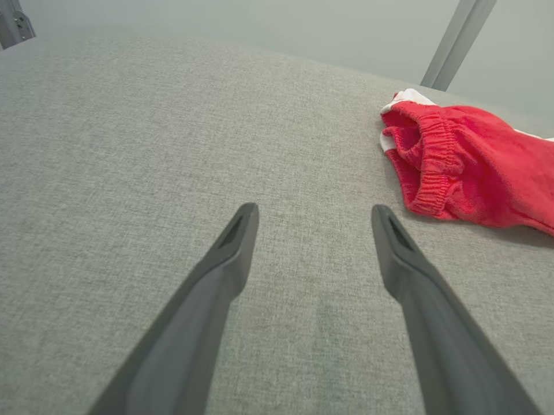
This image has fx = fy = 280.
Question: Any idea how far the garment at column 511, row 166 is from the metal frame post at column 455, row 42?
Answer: 58.1 centimeters

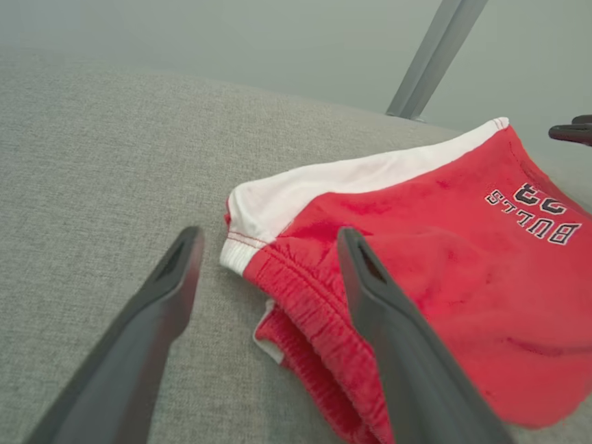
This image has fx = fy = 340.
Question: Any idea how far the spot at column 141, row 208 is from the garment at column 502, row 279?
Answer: 21.2 centimeters

